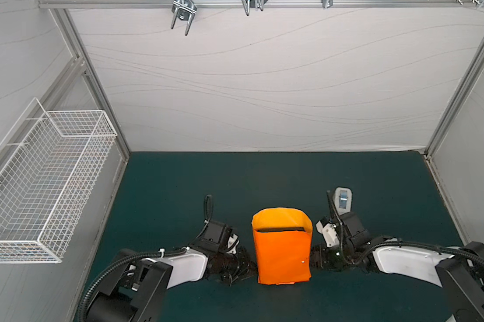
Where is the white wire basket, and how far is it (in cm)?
(29, 199), 70.3 cm
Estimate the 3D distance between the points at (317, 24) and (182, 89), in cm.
46.9
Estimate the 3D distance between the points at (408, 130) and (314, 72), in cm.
46.1
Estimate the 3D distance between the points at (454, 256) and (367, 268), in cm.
21.7
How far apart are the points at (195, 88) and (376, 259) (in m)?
0.76
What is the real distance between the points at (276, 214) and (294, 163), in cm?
40.0
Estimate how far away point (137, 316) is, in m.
0.46
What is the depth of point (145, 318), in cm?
46.3
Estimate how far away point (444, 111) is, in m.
1.15
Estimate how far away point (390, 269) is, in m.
0.65
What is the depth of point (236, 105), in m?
1.11
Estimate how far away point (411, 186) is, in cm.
114.5
